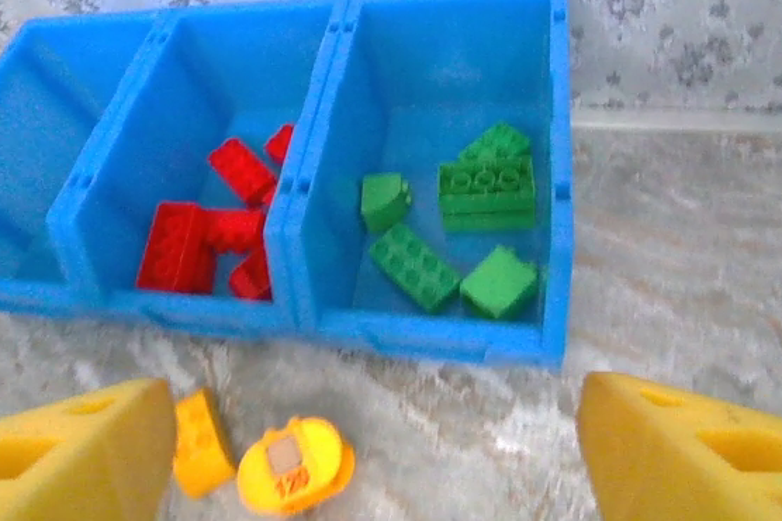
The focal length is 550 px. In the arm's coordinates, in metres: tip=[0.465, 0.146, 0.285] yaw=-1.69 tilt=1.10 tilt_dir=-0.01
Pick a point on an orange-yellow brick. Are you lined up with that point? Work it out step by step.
Orange-yellow brick: pixel (203, 465)
Spot straight below the gripper: below the image
Gap right in the image ≈ -0.161 m
Gap up in the image ≈ 0.042 m
Image right, in the arm's axes = (cos(yaw), sin(yaw)) = (cos(-1.69), sin(-1.69)) = (-0.119, -0.993)
Image up, in the arm's axes = (-sin(yaw), cos(yaw)) = (0.993, -0.119)
Move = gap right × image right + gap up × image up = -0.161 × (-0.119, -0.993) + 0.042 × (0.993, -0.119) = (0.061, 0.155) m
New position = tip + move = (0.465, 0.146) + (0.061, 0.155) = (0.526, 0.301) m
Distance to move = √(0.061² + 0.155²) = 0.167 m
Lined up (within 0.02 m)? 0.167 ≥ 0.02, so no
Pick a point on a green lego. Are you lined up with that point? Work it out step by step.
Green lego: pixel (400, 251)
Spot straight below the gripper: below the image
Gap right in the image ≈ -0.031 m
Gap up in the image ≈ 0.171 m
Image right, in the arm's axes = (cos(yaw), sin(yaw)) = (cos(-1.69), sin(-1.69)) = (-0.119, -0.993)
Image up, in the arm's axes = (-sin(yaw), cos(yaw)) = (0.993, -0.119)
Move = gap right × image right + gap up × image up = -0.031 × (-0.119, -0.993) + 0.171 × (0.993, -0.119) = (0.173, 0.010) m
New position = tip + move = (0.465, 0.146) + (0.173, 0.010) = (0.638, 0.156) m
Distance to move = √(0.173² + 0.010²) = 0.173 m
Lined up (within 0.02 m)? 0.173 ≥ 0.02, so no
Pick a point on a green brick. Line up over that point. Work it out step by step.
Green brick: pixel (384, 190)
Spot straight below the gripper: below the image
Gap right in the image ≈ -0.038 m
Gap up in the image ≈ 0.214 m
Image right, in the arm's axes = (cos(yaw), sin(yaw)) = (cos(-1.69), sin(-1.69)) = (-0.119, -0.993)
Image up, in the arm's axes = (-sin(yaw), cos(yaw)) = (0.993, -0.119)
Move = gap right × image right + gap up × image up = -0.038 × (-0.119, -0.993) + 0.214 × (0.993, -0.119) = (0.217, 0.012) m
New position = tip + move = (0.465, 0.146) + (0.217, 0.012) = (0.682, 0.158) m
Distance to move = √(0.217² + 0.012²) = 0.217 m
Lined up already (within 0.02 m)? 0.217 ≥ 0.02, so no
